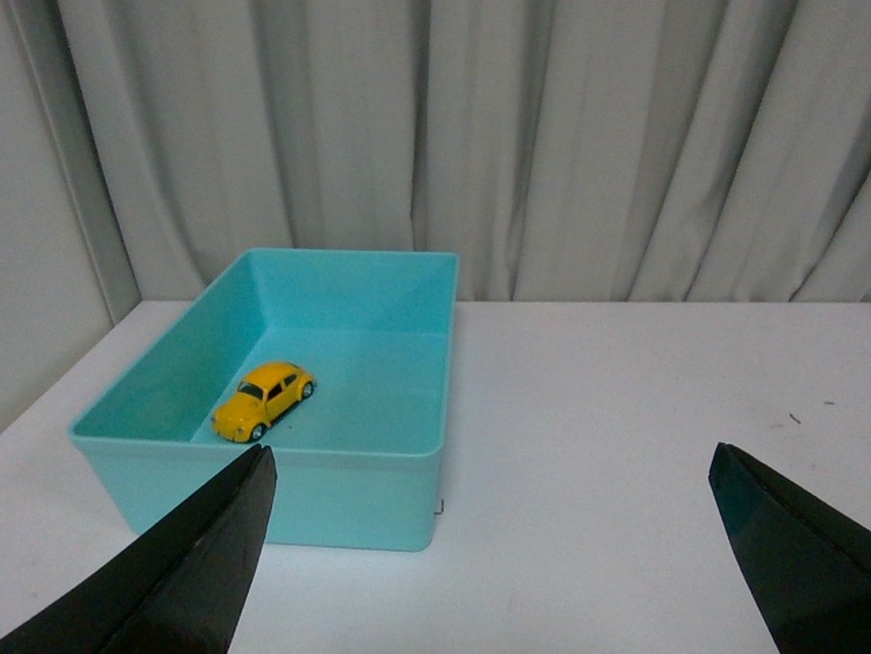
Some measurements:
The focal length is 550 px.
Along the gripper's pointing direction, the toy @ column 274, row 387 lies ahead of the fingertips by 31 centimetres.
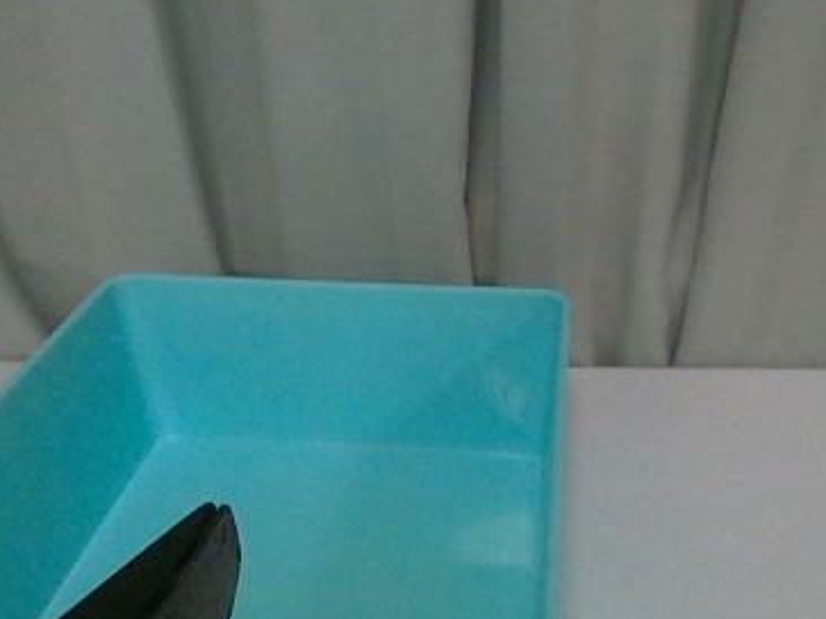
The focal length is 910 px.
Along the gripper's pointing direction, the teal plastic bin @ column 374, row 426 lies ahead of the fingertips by 33 centimetres.
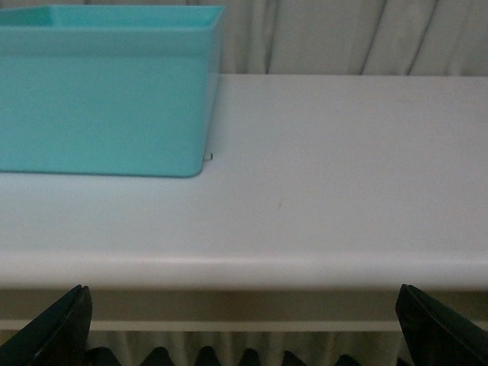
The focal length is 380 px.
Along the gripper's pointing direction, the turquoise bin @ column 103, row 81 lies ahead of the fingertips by 20 centimetres.
